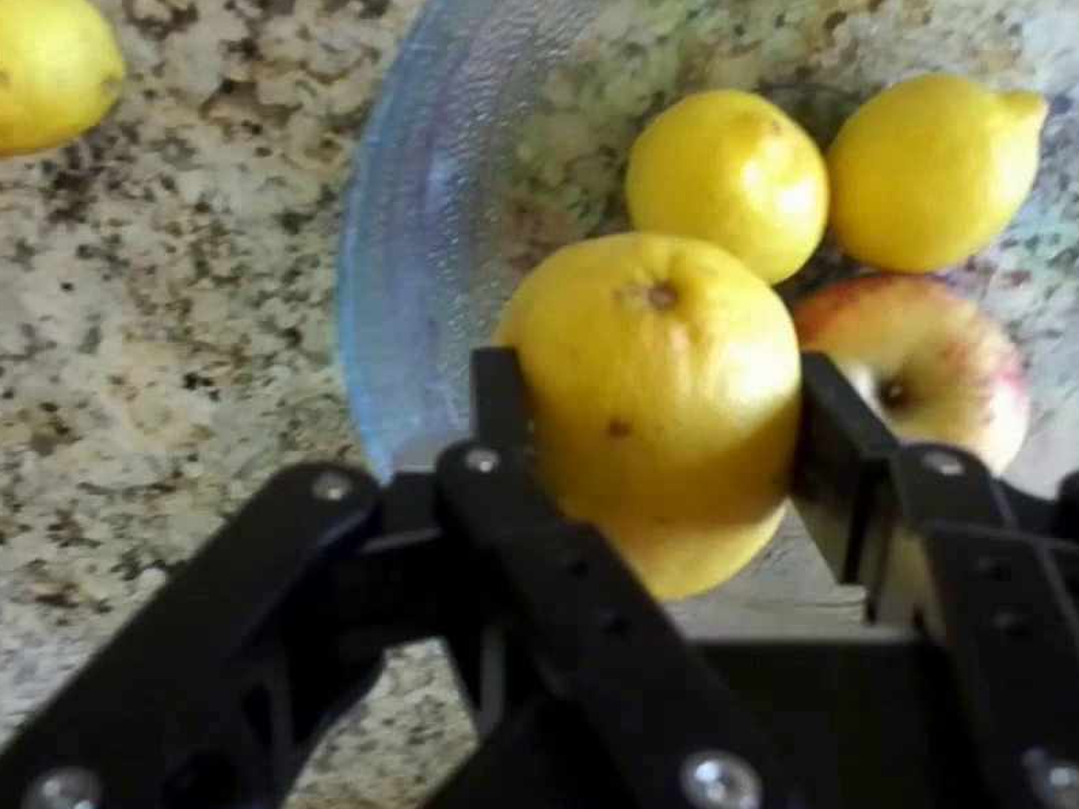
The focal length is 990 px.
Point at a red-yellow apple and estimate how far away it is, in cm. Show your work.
Location: (944, 366)
Edge pixels: (840, 283), (1022, 444)
Size in the image = √((1022 - 840)² + (444 - 283)²) = 243 px
True size ≈ 7.3 cm
Distance from the camera = focal length × true size / size in the image = 990 × 7.3 / 243 = 29.7 cm
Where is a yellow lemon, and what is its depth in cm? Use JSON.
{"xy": [651, 319], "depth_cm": 15.1}
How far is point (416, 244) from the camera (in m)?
0.29
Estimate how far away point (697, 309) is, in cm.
15.2
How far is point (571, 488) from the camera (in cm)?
15.5
